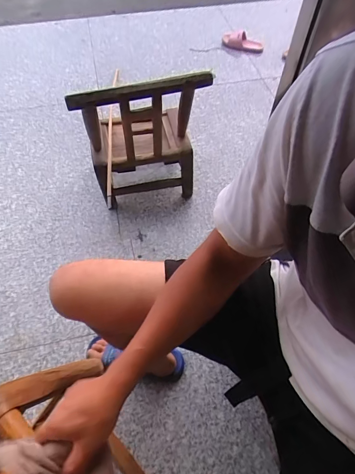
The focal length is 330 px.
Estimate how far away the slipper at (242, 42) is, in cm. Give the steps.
Edges: (221, 39), (263, 46)
Actual size across the line of sight ≈ 20.7 cm
Size in the image = √((263 - 221)² + (46 - 39)²) = 43 px
Depth = focal length · actual size / size in the image = 330 · 20.7 / 43 = 158.9 cm
